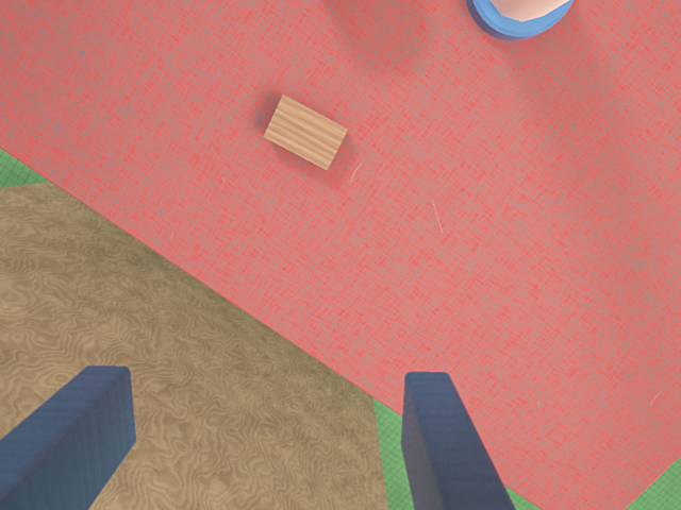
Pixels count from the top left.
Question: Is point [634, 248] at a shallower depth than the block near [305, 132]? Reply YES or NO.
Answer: NO

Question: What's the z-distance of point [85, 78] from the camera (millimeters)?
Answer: ~401 millimeters

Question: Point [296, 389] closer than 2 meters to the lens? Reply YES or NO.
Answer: YES

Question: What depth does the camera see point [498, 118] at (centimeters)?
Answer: ~41.2 centimeters

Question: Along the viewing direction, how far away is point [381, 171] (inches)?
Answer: ~16.6 inches

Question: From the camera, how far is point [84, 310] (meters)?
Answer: ~0.839 meters

